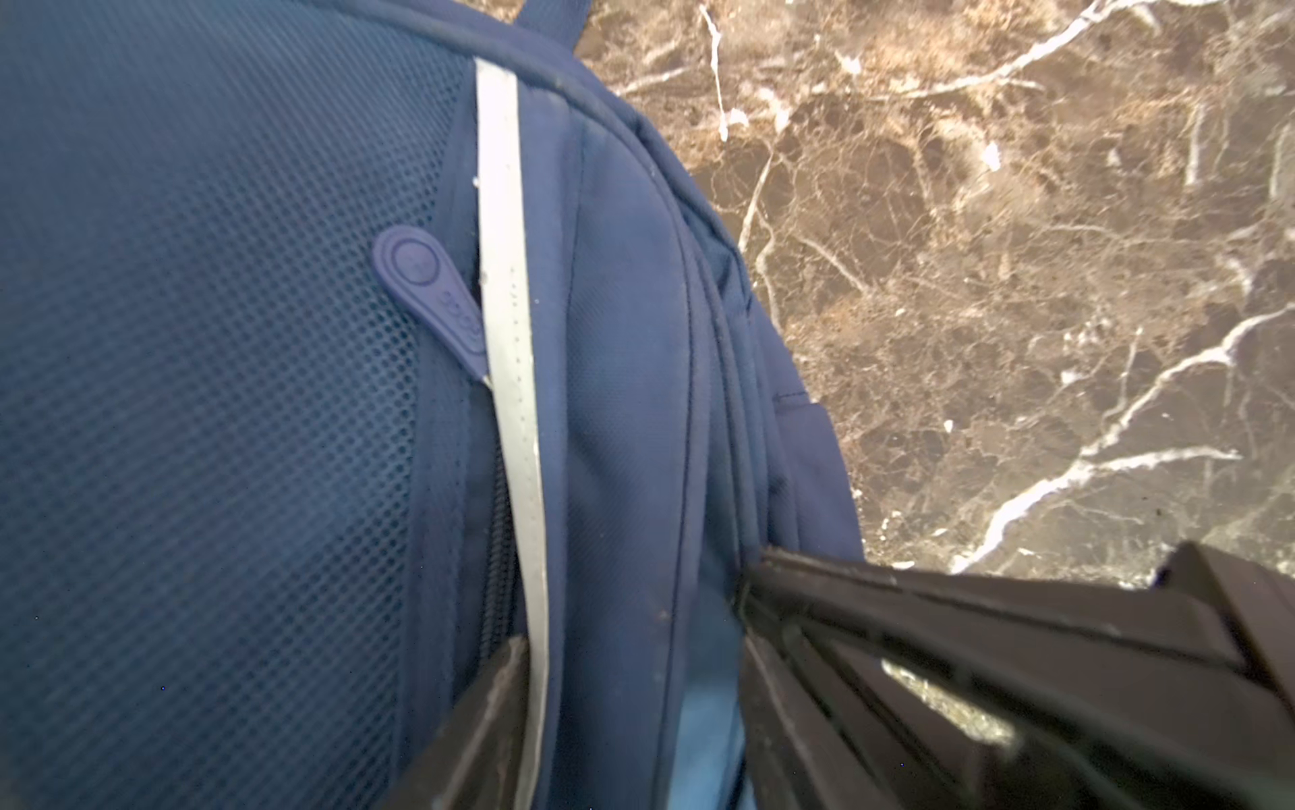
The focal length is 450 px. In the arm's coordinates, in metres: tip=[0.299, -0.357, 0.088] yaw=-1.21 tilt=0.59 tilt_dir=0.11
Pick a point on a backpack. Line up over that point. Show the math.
Backpack: pixel (307, 271)
Where the gripper would land: (633, 659)
Error right in the picture ≈ -0.060 m
Error up in the picture ≈ 0.071 m
Picture right, in the arm's axes = (cos(yaw), sin(yaw)) = (cos(-1.21), sin(-1.21)) = (0.353, -0.936)
Picture up, in the arm's axes = (-sin(yaw), cos(yaw)) = (0.936, 0.353)
Move = error right × picture right + error up × picture up = -0.060 × (0.353, -0.936) + 0.071 × (0.936, 0.353) = (0.045, 0.081) m
Goal = tip + move = (0.299, -0.357) + (0.045, 0.081) = (0.344, -0.276) m
Length of the move = √(0.045² + 0.081²) = 0.093 m
Lined up to begin with (within 0.02 m)? 0.093 ≥ 0.02, so no
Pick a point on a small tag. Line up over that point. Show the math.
Small tag: pixel (415, 271)
Where the gripper would land: (633, 659)
Error right in the picture ≈ -0.043 m
Error up in the picture ≈ 0.073 m
Picture right, in the arm's axes = (cos(yaw), sin(yaw)) = (cos(-1.21), sin(-1.21)) = (0.353, -0.936)
Picture up, in the arm's axes = (-sin(yaw), cos(yaw)) = (0.936, 0.353)
Move = error right × picture right + error up × picture up = -0.043 × (0.353, -0.936) + 0.073 × (0.936, 0.353) = (0.053, 0.066) m
Goal = tip + move = (0.299, -0.357) + (0.053, 0.066) = (0.352, -0.291) m
Length of the move = √(0.053² + 0.066²) = 0.085 m
Lined up to begin with (within 0.02 m)? 0.085 ≥ 0.02, so no
